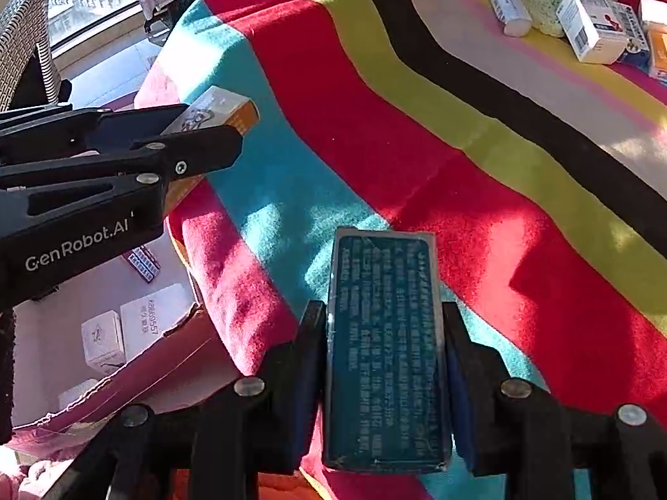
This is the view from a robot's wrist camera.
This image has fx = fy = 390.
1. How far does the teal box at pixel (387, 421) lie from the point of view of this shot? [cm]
Depth: 8.2 cm.
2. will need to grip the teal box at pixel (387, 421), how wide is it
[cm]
Probably around 2.9 cm.
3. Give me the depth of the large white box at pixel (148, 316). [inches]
The camera is 10.8 in from the large white box at pixel (148, 316).
